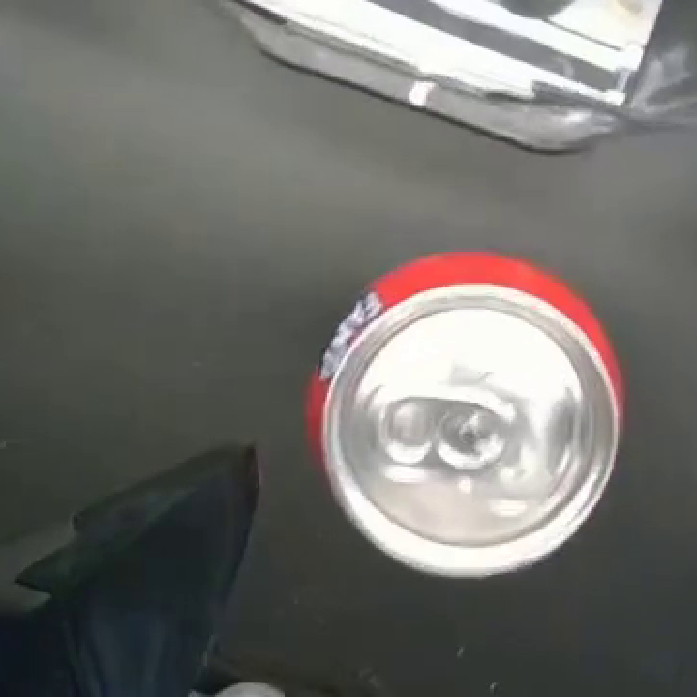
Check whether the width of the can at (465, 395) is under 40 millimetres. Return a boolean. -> False
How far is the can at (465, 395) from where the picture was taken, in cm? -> 11.7 centimetres
